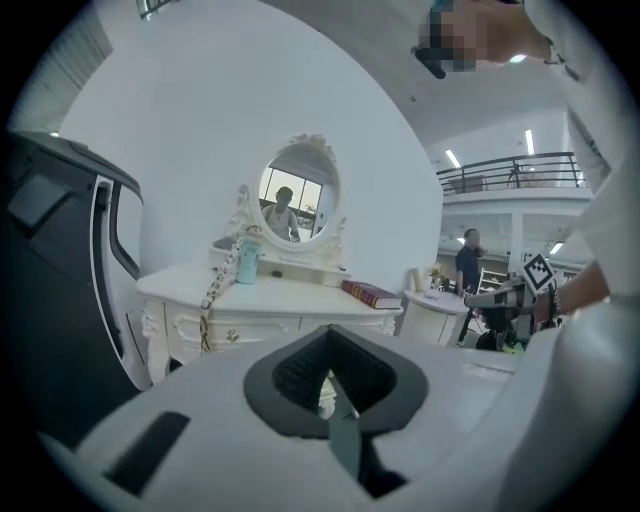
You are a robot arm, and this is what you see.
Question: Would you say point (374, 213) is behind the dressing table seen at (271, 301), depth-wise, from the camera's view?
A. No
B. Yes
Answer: B. Yes

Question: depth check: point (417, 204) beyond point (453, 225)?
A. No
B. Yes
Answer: A. No

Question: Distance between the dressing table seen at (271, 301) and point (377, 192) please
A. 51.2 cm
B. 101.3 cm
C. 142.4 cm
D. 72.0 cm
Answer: B. 101.3 cm

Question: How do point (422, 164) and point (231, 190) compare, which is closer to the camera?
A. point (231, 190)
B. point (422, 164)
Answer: A. point (231, 190)

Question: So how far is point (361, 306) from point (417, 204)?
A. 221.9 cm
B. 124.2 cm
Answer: B. 124.2 cm

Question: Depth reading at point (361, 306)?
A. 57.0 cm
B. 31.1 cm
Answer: A. 57.0 cm

